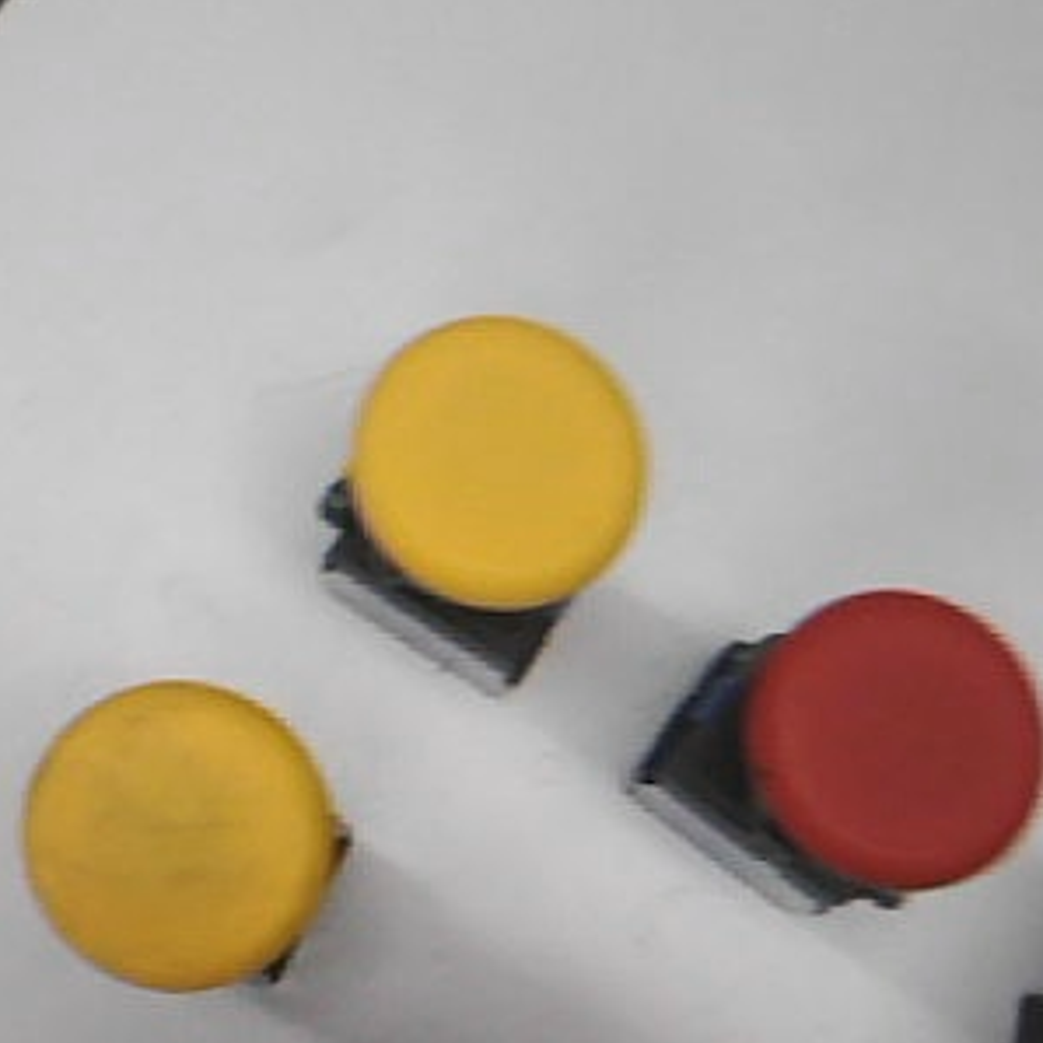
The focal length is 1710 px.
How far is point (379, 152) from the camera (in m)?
0.30
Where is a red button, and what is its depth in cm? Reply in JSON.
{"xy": [894, 722], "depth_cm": 21.5}
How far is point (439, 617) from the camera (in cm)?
25.5
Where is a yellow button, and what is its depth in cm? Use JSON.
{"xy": [495, 477], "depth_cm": 21.5}
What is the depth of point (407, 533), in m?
0.21
